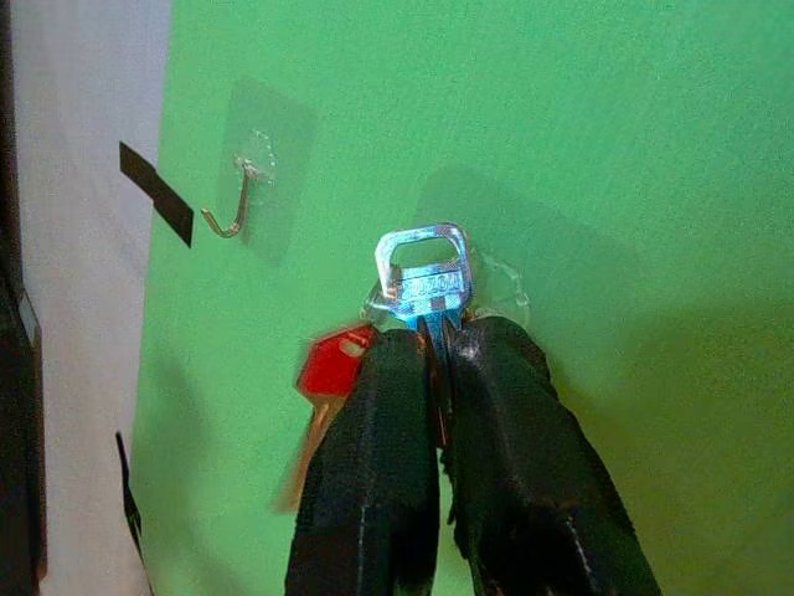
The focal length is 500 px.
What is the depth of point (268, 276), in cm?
17.9
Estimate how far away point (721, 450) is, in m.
0.09
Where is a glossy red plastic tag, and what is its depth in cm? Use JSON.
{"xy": [334, 368], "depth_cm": 11.4}
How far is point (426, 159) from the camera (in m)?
0.12
